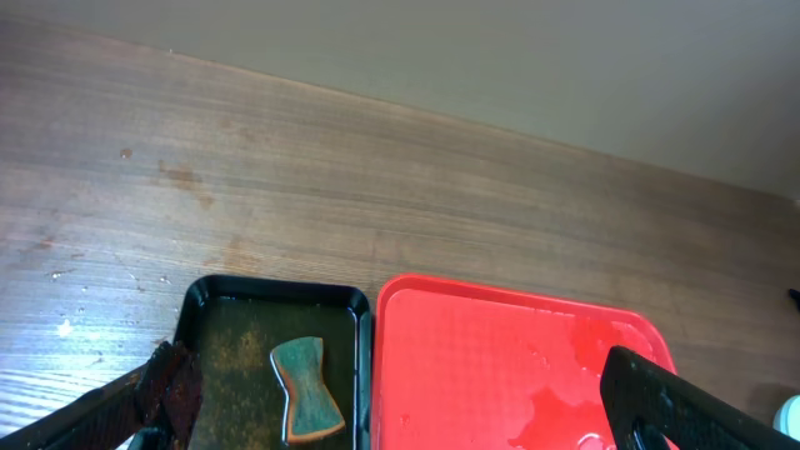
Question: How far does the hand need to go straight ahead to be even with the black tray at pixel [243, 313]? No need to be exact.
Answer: 28 centimetres

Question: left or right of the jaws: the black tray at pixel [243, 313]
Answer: left

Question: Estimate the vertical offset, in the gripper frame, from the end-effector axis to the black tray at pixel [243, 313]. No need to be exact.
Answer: 20 centimetres down

